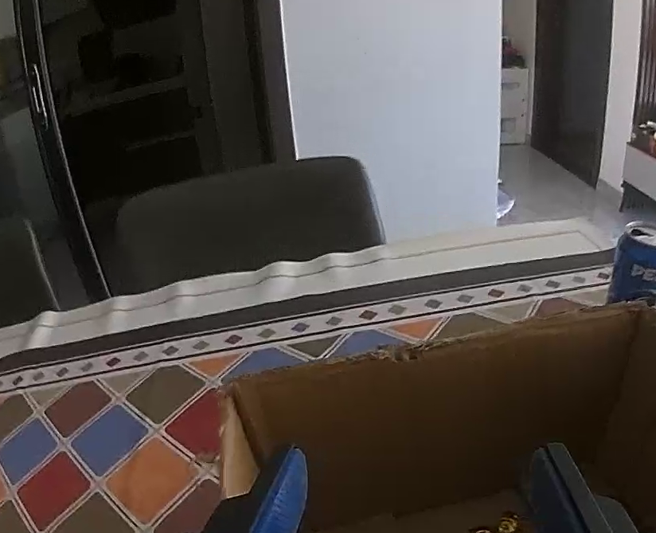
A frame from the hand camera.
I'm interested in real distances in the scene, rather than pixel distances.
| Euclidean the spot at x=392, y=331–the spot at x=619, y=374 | 0.8 feet |
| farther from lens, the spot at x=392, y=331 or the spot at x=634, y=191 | the spot at x=634, y=191 |
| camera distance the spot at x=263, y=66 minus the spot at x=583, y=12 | -4.4 feet |
